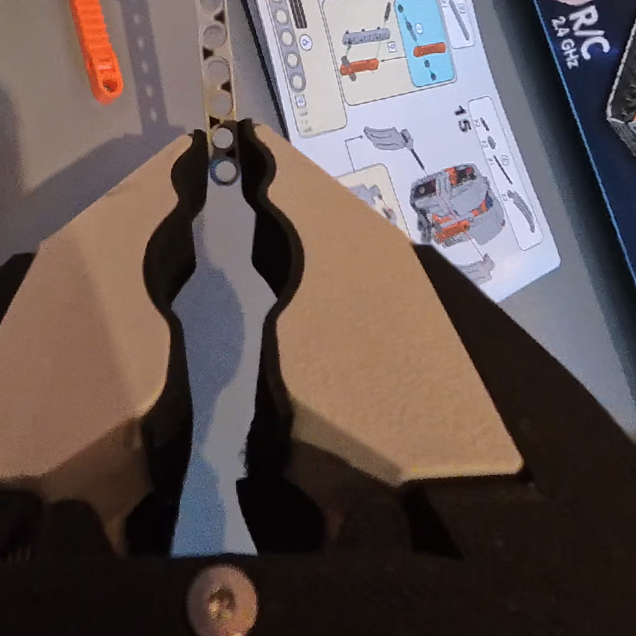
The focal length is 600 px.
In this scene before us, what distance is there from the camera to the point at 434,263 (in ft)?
0.32

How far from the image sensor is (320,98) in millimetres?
216

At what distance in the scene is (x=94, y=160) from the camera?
17.0 cm

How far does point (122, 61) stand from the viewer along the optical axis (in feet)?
0.57

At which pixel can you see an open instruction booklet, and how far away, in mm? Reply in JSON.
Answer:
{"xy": [369, 27], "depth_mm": 229}

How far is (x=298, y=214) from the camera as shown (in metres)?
0.10

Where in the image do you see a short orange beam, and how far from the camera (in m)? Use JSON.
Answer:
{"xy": [89, 12], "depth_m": 0.162}

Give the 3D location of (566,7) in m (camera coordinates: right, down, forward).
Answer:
(0.110, -0.141, 0.263)

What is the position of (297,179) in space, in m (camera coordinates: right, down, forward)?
(-0.004, -0.027, 0.109)

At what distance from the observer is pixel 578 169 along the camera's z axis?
1.031ft

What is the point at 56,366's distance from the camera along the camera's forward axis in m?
0.07

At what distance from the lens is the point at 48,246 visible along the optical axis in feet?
0.30
